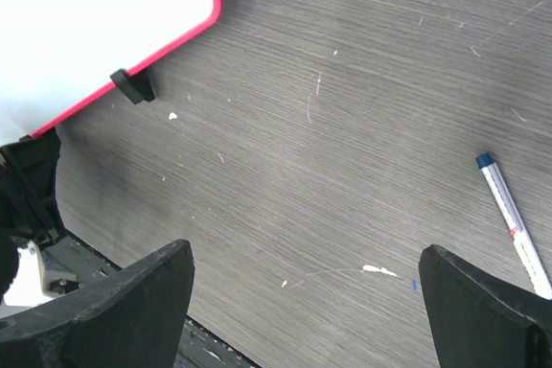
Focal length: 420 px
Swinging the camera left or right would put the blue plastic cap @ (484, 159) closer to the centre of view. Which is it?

right

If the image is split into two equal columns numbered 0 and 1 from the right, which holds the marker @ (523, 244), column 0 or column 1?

column 0

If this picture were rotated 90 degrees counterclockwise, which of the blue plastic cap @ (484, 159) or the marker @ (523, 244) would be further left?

the blue plastic cap

